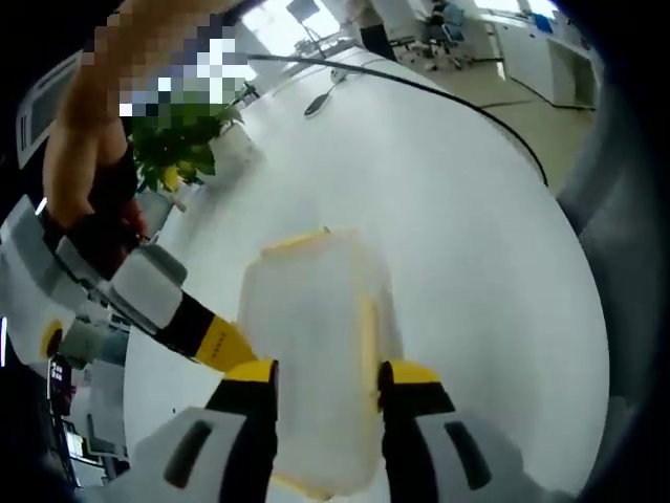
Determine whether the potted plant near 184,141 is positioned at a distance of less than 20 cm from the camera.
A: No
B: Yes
A
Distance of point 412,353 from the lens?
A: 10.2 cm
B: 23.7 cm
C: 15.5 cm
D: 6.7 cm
C
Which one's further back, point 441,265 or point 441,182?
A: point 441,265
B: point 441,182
B
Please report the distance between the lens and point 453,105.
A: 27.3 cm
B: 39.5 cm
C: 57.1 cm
A
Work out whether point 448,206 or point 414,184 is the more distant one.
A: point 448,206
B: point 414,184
B
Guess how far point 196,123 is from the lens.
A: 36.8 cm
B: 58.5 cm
A
